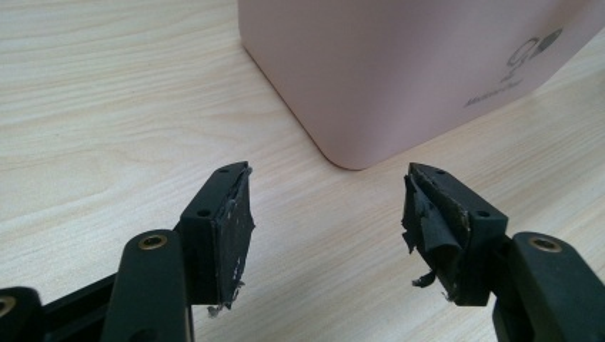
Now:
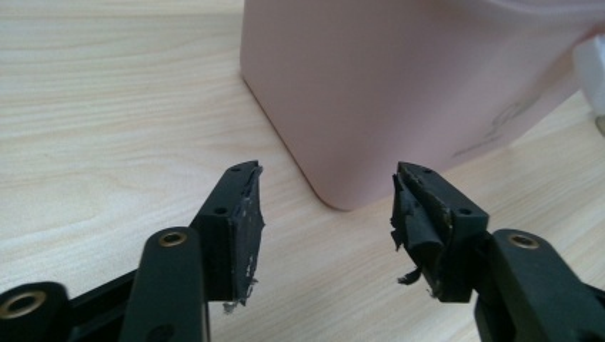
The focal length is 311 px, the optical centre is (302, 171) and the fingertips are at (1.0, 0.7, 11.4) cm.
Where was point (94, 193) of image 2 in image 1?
[105, 167]
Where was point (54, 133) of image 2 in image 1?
[64, 114]
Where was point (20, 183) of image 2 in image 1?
[35, 162]
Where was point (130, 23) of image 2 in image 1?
[128, 3]
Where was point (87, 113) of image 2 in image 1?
[93, 92]
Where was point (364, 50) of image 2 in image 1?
out of view
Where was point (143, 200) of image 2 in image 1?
[152, 171]
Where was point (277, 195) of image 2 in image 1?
[284, 159]
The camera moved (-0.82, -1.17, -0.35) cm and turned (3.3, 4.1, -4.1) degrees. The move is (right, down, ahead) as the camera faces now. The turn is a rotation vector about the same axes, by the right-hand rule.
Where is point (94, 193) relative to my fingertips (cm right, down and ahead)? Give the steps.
Match in image 1: (105, 167)
Lens distortion: small
With the camera's turn undone = (105, 167) rotated by (-3.3, -4.1, 4.1) degrees = (73, 170)
Disparity in y = 170 − 193 = -23 px
Pixels from centre = 170 − 171 = -1 px
Depth = (focal length × move down − pixels from centre × move ahead) ÷ disparity = (311 × (-1.17) − (-1) × (-0.35)) ÷ (-23) = (-363.87 − 0.35) ÷ (-23) = -364.22 ÷ (-23) = 15.8 cm
Right of the camera = (x − centre x) × depth ÷ focal length = (94 − 302) × 15.8 ÷ 311 = -10.6 cm
Down from the camera = (y − centre y) × depth ÷ focal length = (193 − 171) × 15.8 ÷ 311 = 1.1 cm
From the fingertips = (right, down, depth) − fingertips = (-10.6, 1.1, 15.8) − (1.0, 0.7, 11.4) = (-11.6, 0.4, 4.4) cm
If I closed now, would that point be between the fingertips? no
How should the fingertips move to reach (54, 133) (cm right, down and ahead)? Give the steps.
Match in image 1: (64, 114)
Lens distortion: small
With the camera's turn undone = (64, 114) rotated by (-3.3, -4.1, 4.1) degrees = (34, 111)
Disparity in y = 111 − 133 = -22 px
Pixels from centre = 111 − 171 = -60 px
Depth = (focal length × move down − pixels from centre × move ahead) ÷ disparity = (311 × (-1.17) − (-60) × (-0.35)) ÷ (-22) = (-363.87 − 21) ÷ (-22) = -384.87 ÷ (-22) = 17.5 cm
Right of the camera ≈ -14.1 cm
Down from the camera ≈ -2.2 cm
From the fingertips = (right, down, depth) − fingertips = (-14.1, -2.2, 17.5) − (1.0, 0.7, 11.4) = (-15.1, -2.9, 6.1) cm
If I closed now, would that point be between the fingertips? no
